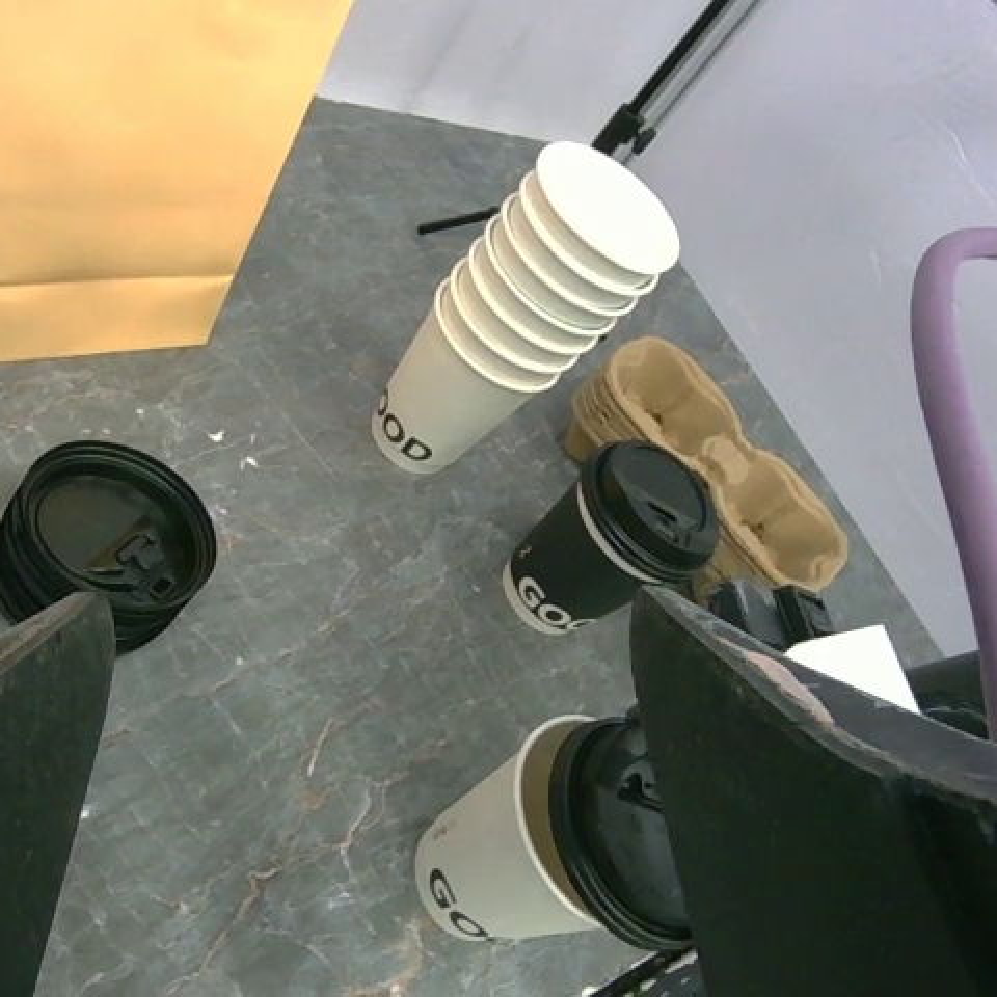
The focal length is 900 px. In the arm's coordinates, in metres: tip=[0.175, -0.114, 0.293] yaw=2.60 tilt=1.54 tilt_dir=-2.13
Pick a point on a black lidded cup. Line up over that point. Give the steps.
Black lidded cup: pixel (595, 545)
Where the gripper would land: (49, 943)
Offset right in the picture: about 0.232 m
Offset up in the picture: about 0.204 m
Picture right, in the arm's axes = (cos(yaw), sin(yaw)) = (cos(2.60), sin(2.60)) = (-0.857, 0.516)
Picture up, in the arm's axes = (-sin(yaw), cos(yaw)) = (-0.516, -0.857)
Move = offset right * picture right + offset up * picture up = 0.232 * (-0.857, 0.516) + 0.204 * (-0.516, -0.857) = (-0.304, -0.055) m
New position = tip + move = (0.175, -0.114) + (-0.304, -0.055) = (-0.129, -0.169) m
Length of the move = sqrt((-0.304)^2 + (-0.055)^2) = 0.309 m
Lined up to begin with (within 0.02 m)? 0.309 >= 0.02, so no
